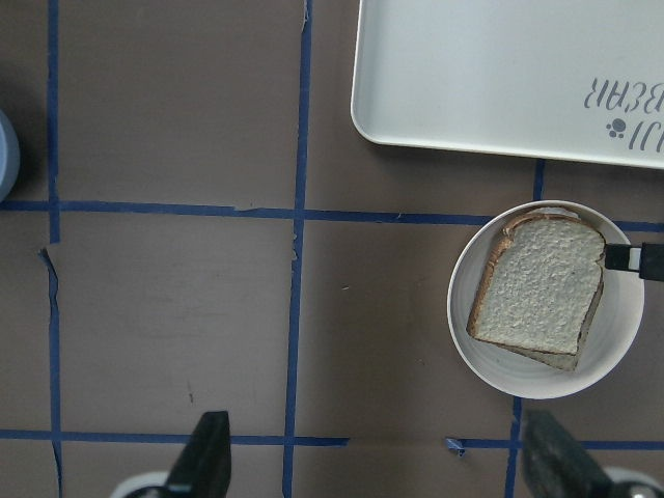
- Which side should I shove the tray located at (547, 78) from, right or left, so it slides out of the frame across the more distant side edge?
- Right
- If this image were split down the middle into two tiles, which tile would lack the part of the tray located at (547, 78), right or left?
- Left
